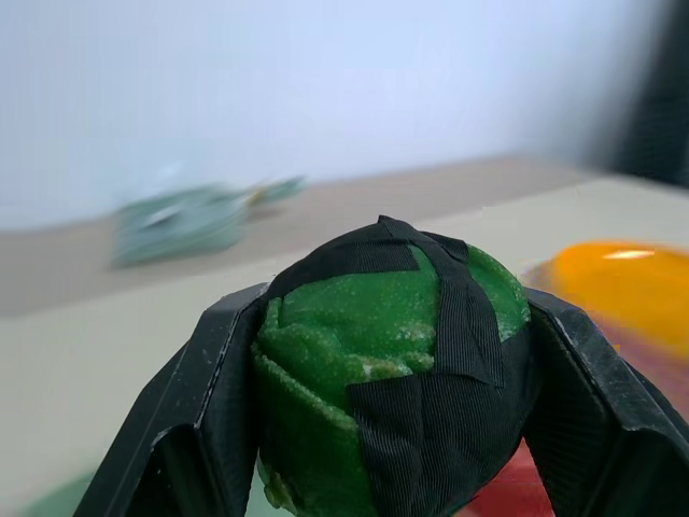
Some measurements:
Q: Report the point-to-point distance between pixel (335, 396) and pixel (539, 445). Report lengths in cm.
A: 4.2 centimetres.
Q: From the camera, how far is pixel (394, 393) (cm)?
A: 6.2 centimetres.
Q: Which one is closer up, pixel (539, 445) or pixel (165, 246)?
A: Pixel (539, 445).
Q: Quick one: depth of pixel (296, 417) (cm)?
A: 6.6 centimetres.
